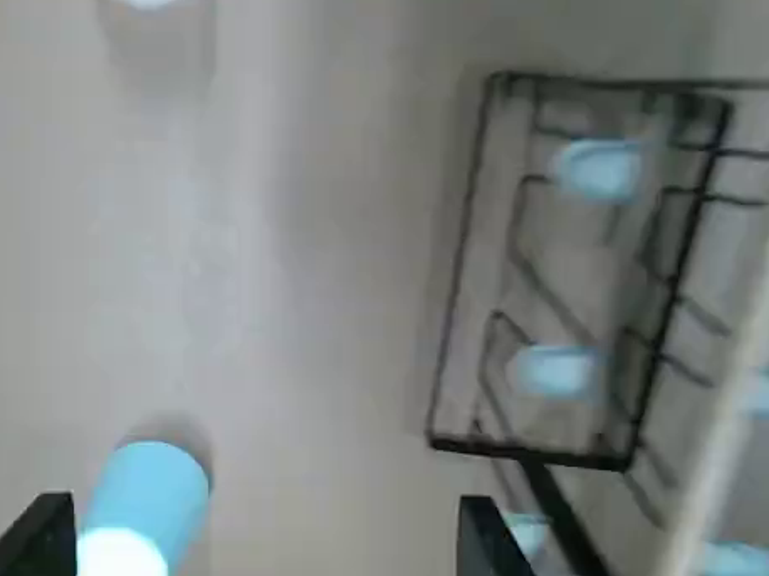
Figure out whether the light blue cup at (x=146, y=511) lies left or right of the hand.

left

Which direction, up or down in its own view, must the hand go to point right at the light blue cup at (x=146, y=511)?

down

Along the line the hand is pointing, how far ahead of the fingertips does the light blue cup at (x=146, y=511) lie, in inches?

7.7 inches

